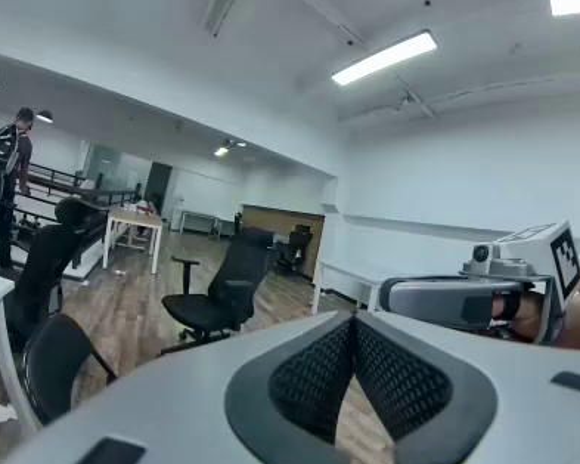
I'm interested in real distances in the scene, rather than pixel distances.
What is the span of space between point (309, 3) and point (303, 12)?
50.2 cm

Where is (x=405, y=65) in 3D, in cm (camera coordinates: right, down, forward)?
(127.8, -199.1, 196.2)

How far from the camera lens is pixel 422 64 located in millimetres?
1827

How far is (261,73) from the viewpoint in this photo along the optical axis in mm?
2882

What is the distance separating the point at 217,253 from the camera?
565.3cm

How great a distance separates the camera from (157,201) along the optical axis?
20.319 feet

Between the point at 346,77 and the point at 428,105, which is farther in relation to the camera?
the point at 428,105

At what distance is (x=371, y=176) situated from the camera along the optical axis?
11.103 feet

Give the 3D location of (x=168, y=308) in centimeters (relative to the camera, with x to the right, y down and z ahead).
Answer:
(-84.7, 52.8, 151.7)

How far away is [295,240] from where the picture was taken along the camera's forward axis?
178.93 inches

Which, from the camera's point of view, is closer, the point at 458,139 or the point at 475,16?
the point at 475,16

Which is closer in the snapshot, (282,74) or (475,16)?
(475,16)

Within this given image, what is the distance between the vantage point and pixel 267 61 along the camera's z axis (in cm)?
281.2

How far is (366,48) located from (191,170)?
222.80 inches

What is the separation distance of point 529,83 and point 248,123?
353.4cm

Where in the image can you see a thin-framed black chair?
[55, 364]

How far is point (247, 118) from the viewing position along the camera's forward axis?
293.0 centimetres

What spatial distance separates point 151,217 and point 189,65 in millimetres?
2352
